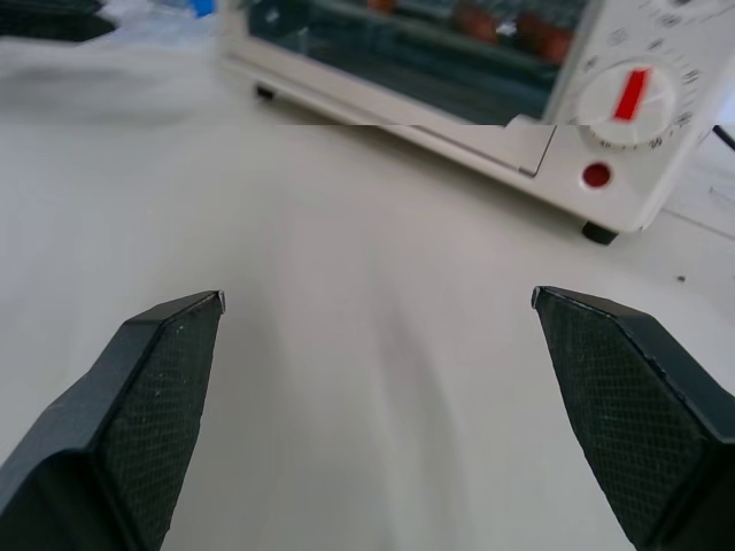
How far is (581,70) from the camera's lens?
0.23 meters

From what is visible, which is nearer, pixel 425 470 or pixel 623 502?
pixel 623 502

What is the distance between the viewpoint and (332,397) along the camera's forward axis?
15.6cm

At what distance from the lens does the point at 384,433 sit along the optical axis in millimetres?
147

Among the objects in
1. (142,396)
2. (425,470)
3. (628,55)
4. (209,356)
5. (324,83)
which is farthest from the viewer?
(324,83)

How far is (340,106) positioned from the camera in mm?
321

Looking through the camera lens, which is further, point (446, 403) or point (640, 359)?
point (446, 403)

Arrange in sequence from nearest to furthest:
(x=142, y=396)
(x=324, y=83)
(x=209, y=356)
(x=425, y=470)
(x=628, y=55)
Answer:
(x=142, y=396)
(x=209, y=356)
(x=425, y=470)
(x=628, y=55)
(x=324, y=83)

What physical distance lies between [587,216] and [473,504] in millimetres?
186

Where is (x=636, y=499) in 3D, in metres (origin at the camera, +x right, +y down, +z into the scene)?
(0.041, 0.033, 0.066)

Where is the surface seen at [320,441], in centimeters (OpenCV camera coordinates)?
(-1.3, 5.2, 14.1)

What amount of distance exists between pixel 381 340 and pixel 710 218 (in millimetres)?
259

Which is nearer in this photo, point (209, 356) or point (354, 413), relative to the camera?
point (209, 356)

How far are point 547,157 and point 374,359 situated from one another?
6.35 inches

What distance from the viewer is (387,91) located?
0.30 m

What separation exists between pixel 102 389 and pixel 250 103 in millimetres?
357

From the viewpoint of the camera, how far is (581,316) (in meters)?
0.08

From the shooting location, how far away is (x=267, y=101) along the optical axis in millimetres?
382

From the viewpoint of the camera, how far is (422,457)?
140mm

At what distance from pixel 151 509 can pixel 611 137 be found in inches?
9.71

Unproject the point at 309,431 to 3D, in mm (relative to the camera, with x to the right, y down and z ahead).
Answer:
(-17, 50, 143)

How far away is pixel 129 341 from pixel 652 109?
238 mm

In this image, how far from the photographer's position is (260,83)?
14.14 inches
